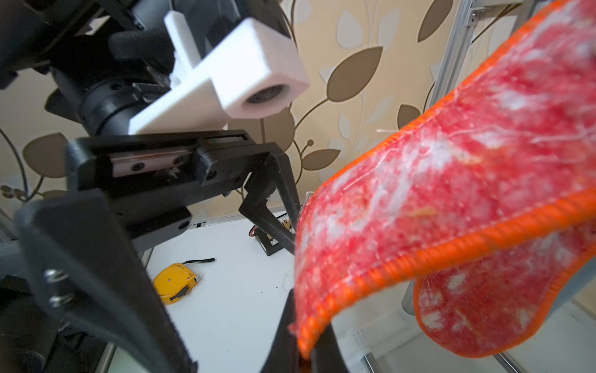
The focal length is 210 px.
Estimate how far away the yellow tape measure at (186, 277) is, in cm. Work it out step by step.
Actual size: about 5.5 cm
Edge pixels: (175, 263), (193, 287)
Size in pixels = sqrt((193 - 175)^2 + (287 - 263)^2) = 30 px
Depth = focal length * actual size / size in pixels = 210 * 5.5 / 30 = 38.5 cm
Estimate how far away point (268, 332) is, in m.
0.311
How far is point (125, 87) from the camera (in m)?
0.142
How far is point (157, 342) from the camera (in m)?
0.079
